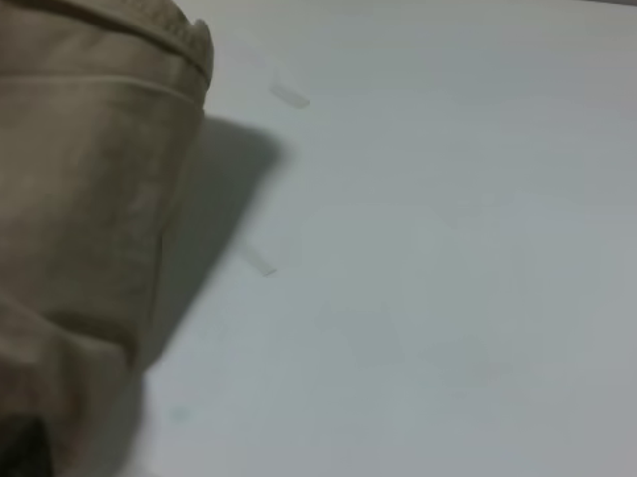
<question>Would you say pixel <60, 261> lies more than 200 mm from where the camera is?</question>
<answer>yes</answer>
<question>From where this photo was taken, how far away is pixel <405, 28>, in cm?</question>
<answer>61.3</answer>
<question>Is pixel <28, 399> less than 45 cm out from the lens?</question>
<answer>yes</answer>
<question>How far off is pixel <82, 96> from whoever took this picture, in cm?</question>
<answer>38.5</answer>
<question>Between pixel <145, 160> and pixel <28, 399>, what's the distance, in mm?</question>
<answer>126</answer>
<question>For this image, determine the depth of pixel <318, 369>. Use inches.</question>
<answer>16.4</answer>
